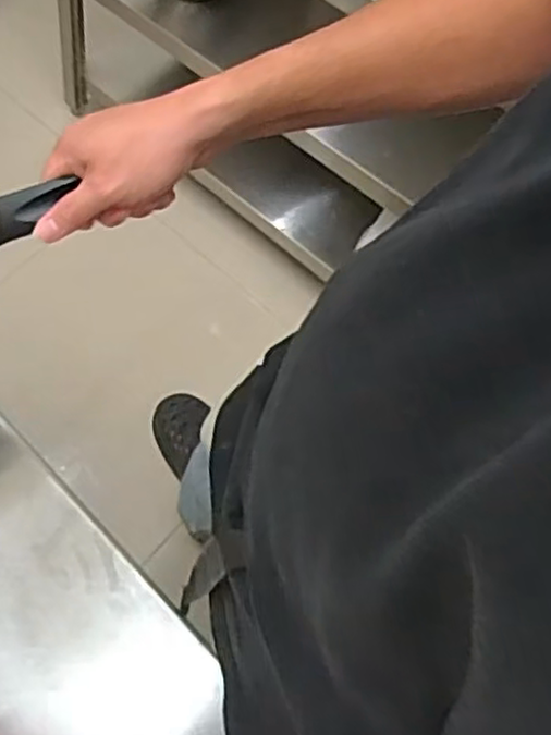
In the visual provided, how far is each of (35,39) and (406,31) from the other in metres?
1.74

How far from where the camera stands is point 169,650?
23.91 inches

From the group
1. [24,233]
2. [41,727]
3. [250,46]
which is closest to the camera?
[24,233]

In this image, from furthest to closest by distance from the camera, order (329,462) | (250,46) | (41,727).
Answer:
1. (250,46)
2. (41,727)
3. (329,462)

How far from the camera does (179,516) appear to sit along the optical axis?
1.37 metres

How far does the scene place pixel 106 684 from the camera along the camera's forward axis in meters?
0.59

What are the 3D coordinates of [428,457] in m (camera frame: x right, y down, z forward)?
(0.051, 0.028, 0.290)

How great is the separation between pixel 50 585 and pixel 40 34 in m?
1.70

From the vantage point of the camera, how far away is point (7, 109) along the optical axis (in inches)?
75.02

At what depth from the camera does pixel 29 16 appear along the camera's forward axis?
1.87 m

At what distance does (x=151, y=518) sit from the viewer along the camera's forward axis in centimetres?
136.5

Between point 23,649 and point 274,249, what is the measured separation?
107.5 cm

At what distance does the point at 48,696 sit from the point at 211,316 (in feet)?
3.27

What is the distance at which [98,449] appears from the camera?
1389 mm

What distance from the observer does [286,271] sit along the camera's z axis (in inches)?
61.58

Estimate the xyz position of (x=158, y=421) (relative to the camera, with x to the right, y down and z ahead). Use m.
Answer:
(-0.205, 0.091, 1.378)

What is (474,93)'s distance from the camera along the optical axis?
45.6 cm

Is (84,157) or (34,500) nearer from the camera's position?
(84,157)

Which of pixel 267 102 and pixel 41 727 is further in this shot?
pixel 41 727

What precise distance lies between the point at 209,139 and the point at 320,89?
0.235ft

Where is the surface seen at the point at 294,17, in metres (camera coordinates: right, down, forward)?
(0.045, -0.683, 1.450)

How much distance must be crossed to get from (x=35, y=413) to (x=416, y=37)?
3.581ft
